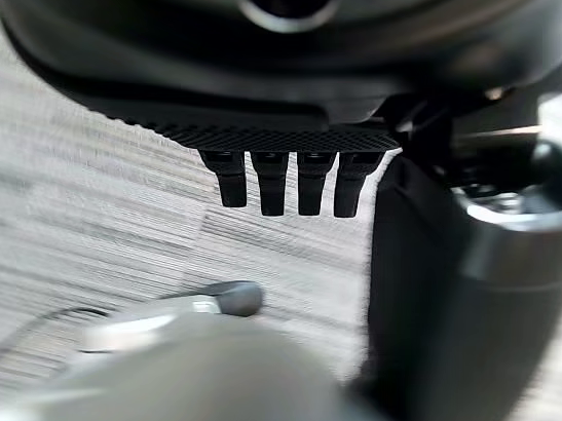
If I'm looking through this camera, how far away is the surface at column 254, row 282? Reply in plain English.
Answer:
About 22.7 in.
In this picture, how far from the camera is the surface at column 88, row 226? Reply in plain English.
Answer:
22.1 in from the camera.
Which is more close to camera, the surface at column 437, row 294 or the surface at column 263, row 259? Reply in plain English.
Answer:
The surface at column 437, row 294, by the look of it.
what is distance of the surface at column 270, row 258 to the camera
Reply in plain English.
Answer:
About 23.7 in.
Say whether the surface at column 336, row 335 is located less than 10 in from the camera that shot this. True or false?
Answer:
false
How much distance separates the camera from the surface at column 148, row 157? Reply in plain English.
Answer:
It's roughly 23.0 in from the lens.
